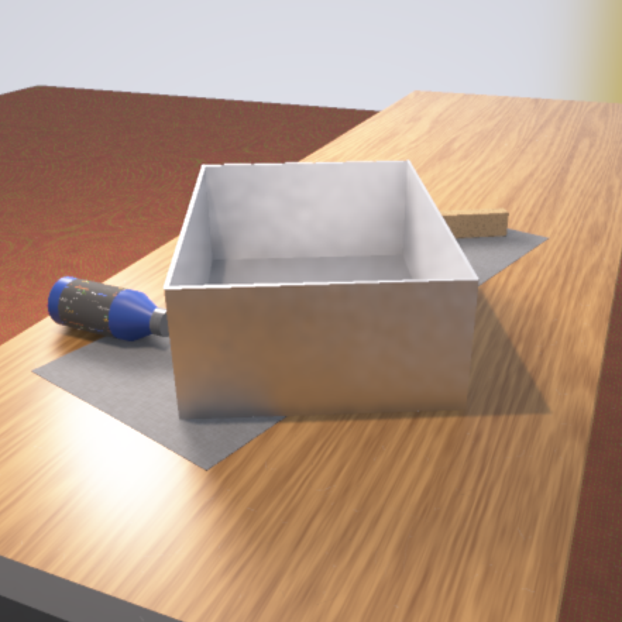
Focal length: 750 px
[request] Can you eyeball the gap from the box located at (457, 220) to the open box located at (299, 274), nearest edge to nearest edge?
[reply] ~7.8 centimeters
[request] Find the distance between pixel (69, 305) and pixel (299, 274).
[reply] ~29.8 centimeters
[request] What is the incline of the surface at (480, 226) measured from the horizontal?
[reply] ~90 deg
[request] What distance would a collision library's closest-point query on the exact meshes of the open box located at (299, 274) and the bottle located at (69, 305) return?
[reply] ~1.8 centimeters
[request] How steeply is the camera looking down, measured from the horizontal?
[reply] ~26 deg
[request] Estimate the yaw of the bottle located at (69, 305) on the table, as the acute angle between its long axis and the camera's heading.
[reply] ~65 deg
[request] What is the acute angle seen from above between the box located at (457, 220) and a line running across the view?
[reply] ~6 deg
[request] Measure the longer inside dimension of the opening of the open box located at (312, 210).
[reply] ~37.3 centimeters
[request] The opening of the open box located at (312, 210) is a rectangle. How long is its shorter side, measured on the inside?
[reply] ~26.0 centimeters
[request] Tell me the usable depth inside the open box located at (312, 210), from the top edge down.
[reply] ~13.0 centimeters
